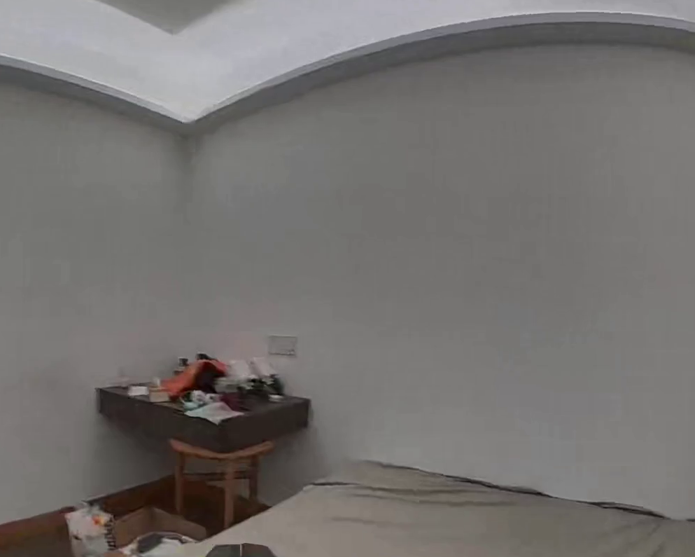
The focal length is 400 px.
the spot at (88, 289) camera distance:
1.71 m
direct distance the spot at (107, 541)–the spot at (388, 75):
2.39 m
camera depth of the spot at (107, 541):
1.04 m
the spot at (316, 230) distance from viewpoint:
1.92 m
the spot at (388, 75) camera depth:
1.84 m
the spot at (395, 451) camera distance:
1.61 m
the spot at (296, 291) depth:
1.93 m
